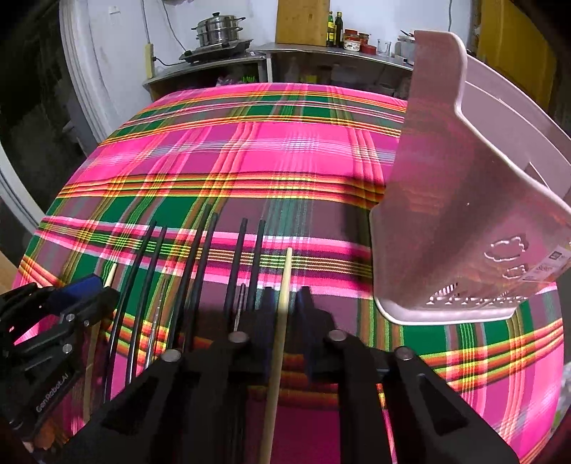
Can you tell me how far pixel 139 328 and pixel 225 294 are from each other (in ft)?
0.224

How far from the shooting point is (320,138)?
0.226m

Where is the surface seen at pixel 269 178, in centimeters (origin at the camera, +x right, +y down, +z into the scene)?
(-1.3, -5.4, 18.8)

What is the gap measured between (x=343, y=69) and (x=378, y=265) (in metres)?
1.410

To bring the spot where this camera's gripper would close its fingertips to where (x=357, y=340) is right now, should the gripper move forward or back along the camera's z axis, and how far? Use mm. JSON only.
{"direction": "back", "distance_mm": 53}

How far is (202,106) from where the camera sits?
1.058 feet

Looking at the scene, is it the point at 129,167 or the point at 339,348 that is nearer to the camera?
the point at 339,348

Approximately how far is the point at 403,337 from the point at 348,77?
57.48 inches

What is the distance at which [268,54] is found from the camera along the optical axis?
76.6 centimetres

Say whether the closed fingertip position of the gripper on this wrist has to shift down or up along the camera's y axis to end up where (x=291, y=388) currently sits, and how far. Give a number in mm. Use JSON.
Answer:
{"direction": "down", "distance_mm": 43}

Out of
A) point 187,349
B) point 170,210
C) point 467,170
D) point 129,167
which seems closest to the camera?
point 467,170

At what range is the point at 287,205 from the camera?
6.68 inches

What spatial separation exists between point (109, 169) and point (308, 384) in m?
0.345

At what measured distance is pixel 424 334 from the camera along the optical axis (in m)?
0.108

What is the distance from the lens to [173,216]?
0.170m

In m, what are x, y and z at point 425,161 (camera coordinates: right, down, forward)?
(0.063, -0.035, 0.078)

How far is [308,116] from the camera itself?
0.263m

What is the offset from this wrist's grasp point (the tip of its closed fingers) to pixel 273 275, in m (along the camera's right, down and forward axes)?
(-0.008, -0.014, 0.007)

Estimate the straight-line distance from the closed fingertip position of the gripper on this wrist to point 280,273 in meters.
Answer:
0.018

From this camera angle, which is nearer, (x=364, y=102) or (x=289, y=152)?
(x=289, y=152)

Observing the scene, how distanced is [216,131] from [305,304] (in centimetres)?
24.5

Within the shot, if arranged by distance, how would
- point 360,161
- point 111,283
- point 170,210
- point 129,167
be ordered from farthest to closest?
1. point 129,167
2. point 360,161
3. point 170,210
4. point 111,283

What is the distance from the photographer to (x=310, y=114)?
10.50 inches

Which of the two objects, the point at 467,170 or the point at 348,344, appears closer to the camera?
the point at 467,170

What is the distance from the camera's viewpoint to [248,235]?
155 mm

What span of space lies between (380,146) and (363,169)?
0.060m

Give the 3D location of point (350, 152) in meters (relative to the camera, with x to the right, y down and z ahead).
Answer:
(0.070, -0.092, 0.211)
